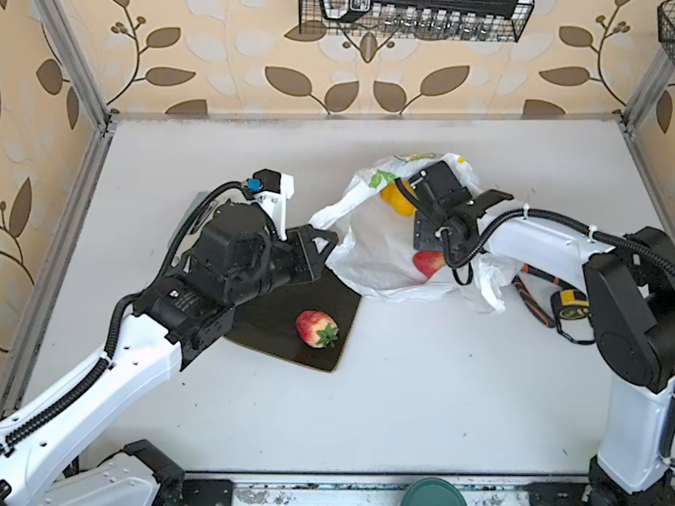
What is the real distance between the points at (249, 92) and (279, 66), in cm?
10.9
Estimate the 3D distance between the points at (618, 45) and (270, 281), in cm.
88.4
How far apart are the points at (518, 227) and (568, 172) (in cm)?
57.0
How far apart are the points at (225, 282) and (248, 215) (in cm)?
7.4
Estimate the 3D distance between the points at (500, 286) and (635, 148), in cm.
68.9
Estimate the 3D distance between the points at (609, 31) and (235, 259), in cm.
90.3
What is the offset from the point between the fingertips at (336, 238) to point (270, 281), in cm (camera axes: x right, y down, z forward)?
-7.9, 3.7, -11.6
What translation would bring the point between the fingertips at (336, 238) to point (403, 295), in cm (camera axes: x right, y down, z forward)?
10.4, 10.0, 10.1
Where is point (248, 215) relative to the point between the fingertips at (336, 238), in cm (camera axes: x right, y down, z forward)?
-9.6, -4.4, -17.1
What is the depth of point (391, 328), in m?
0.921
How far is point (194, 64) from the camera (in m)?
1.156
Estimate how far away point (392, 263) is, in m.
1.013
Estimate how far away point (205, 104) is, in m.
1.245
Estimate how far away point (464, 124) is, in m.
1.219
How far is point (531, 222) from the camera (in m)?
0.640
